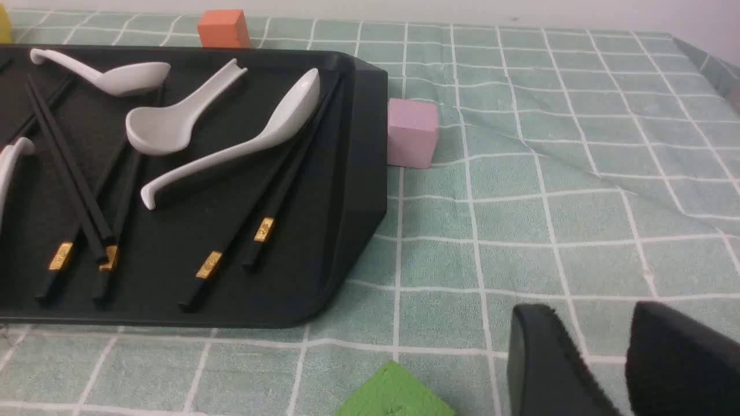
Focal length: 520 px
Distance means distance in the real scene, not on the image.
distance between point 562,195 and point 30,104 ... 428 millimetres
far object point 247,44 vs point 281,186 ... point 247,44
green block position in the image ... 393,392
